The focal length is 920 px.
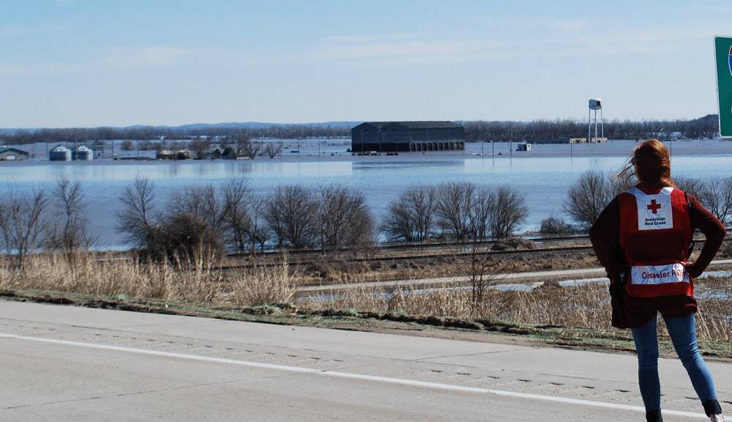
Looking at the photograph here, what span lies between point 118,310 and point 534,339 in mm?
5760

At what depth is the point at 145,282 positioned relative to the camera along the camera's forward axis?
15.1 metres

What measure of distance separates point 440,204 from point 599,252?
63.3 meters

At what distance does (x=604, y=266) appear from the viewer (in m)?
5.64

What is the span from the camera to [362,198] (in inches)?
2638

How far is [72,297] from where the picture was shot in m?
13.6

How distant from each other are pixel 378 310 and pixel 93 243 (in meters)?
49.6

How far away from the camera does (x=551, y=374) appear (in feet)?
25.2

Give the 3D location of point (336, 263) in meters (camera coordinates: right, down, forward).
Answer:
(-1.57, 2.76, 48.59)

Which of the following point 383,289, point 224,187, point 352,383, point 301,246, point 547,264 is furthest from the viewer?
point 224,187

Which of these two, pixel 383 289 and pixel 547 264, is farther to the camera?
pixel 547 264

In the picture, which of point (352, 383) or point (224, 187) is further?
point (224, 187)

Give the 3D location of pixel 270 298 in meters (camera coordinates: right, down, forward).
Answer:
(-1.40, 1.28, 13.50)

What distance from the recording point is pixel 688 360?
550 centimetres

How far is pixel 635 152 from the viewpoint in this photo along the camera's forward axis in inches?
223

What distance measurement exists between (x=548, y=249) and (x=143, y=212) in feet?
92.3

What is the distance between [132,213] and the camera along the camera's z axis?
6525 centimetres

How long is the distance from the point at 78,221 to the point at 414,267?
27.3 meters

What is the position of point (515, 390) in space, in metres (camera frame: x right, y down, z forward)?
(1.15, 1.38, 7.08)

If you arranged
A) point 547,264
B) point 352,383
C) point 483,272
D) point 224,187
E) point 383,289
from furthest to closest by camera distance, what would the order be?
point 224,187, point 547,264, point 383,289, point 483,272, point 352,383

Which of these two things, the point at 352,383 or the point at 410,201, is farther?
the point at 410,201

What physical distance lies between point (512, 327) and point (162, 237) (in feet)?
145

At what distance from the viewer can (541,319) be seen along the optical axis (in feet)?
45.7
